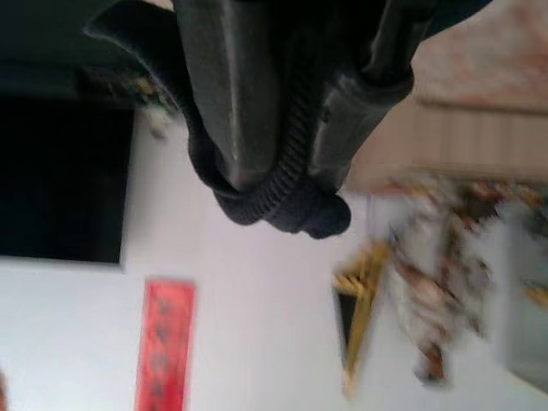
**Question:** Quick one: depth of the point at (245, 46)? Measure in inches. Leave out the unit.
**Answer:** 3.0

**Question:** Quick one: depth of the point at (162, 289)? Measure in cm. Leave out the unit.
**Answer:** 136.0

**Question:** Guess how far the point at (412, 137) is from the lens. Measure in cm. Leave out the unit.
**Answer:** 90.2

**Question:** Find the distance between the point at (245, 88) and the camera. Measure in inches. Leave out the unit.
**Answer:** 3.3

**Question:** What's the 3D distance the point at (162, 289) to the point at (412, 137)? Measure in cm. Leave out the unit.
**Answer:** 106.1

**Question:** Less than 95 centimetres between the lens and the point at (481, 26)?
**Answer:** Yes

